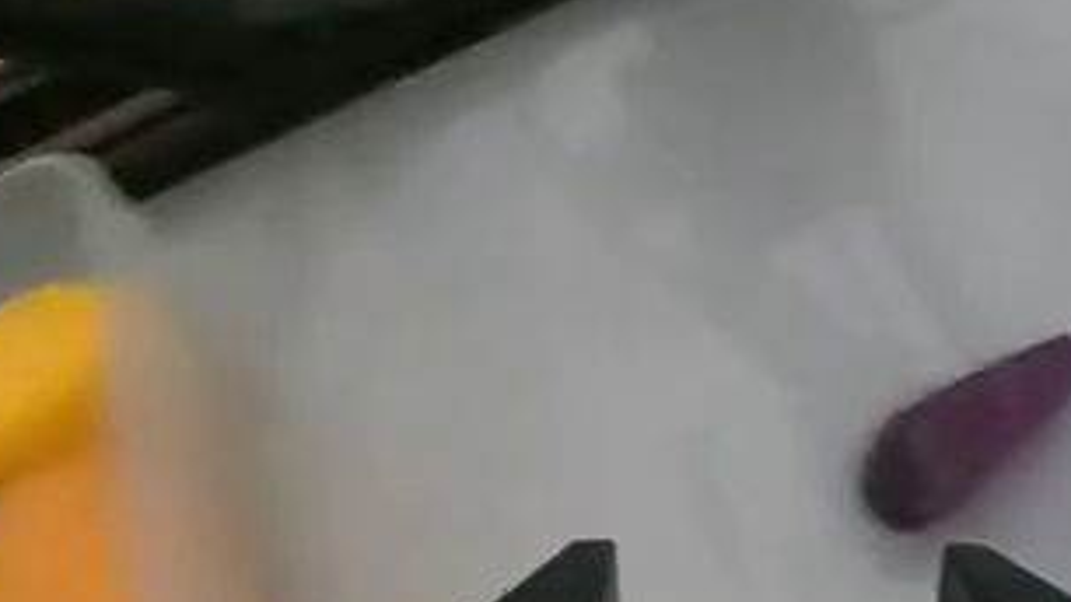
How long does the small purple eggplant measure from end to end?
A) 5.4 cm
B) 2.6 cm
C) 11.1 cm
A)
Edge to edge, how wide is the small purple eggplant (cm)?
2.0 cm.
